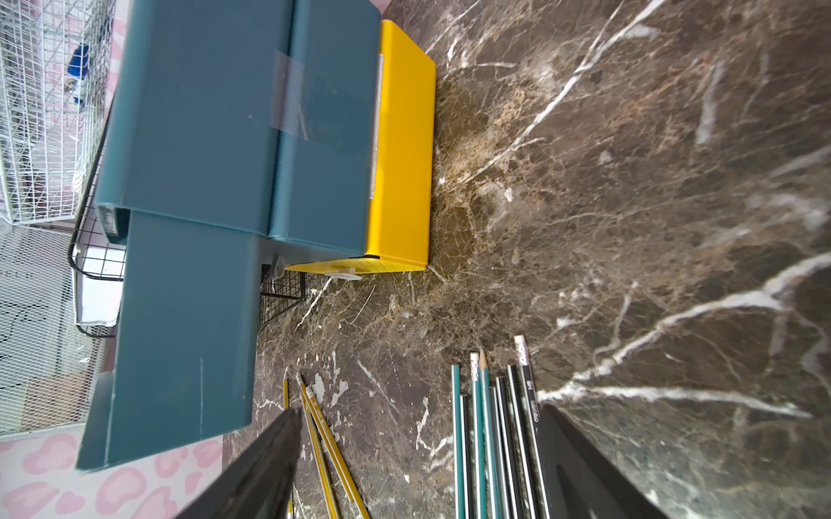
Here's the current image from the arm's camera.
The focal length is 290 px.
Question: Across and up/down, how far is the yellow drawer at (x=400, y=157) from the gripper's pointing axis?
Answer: Left by 1.3 centimetres; up by 4.8 centimetres

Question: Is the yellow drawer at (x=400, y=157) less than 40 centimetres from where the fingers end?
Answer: Yes

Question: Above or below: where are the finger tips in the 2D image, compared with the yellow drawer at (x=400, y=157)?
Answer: Below

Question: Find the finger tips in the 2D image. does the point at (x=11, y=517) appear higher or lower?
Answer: Lower

